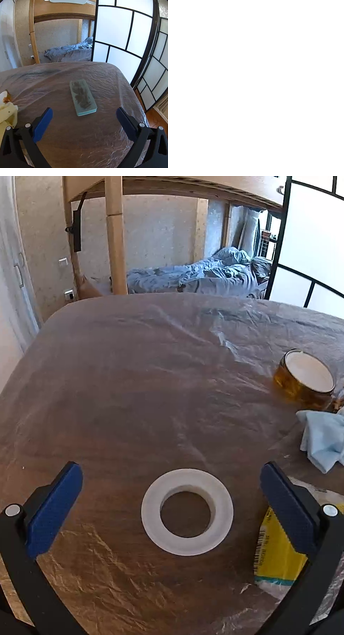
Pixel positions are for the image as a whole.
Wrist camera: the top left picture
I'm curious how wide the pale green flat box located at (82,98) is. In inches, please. 1.6
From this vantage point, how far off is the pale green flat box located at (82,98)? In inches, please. 6.3
